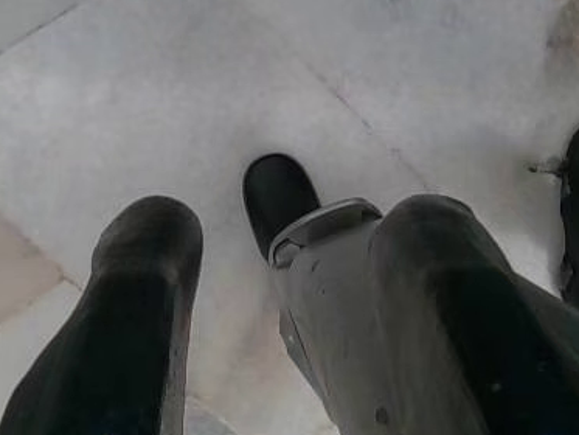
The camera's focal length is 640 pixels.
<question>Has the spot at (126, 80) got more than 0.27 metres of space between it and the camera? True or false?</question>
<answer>true</answer>
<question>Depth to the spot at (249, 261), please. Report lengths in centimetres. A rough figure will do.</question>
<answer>It's 62 centimetres away.</answer>
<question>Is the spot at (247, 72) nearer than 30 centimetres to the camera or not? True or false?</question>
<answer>false</answer>
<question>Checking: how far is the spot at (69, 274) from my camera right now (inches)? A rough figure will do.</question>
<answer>24 inches.</answer>
